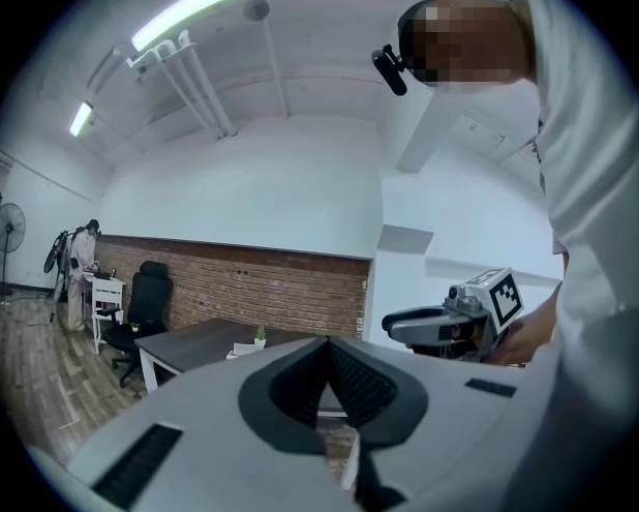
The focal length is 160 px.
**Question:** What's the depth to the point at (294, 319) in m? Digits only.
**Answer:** 1.26

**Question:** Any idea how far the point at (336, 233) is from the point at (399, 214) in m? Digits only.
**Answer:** 0.50

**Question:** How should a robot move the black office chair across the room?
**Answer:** Push it gently by its backrest so that it rolls on its base, keeping it clear of the nearby furniture.

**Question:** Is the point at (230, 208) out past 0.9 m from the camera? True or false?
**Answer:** True

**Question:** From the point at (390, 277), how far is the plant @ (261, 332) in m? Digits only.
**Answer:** 0.97

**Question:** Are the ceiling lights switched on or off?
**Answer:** The ceiling lights are switched on.

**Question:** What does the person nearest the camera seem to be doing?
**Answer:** Operating a hand-held gripper device

